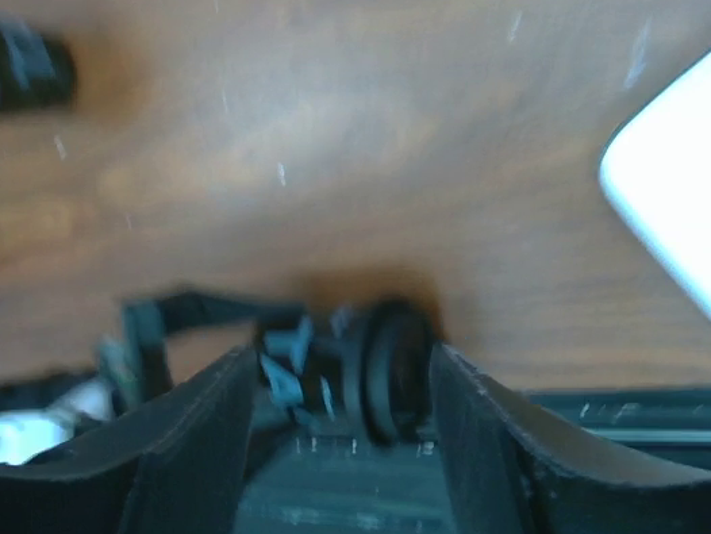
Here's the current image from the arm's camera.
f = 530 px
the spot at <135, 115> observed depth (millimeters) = 395
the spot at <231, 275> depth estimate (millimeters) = 396
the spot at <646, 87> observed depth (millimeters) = 264
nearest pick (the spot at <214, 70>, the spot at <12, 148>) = spot at <214, 70>
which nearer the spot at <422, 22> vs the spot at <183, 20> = spot at <422, 22>
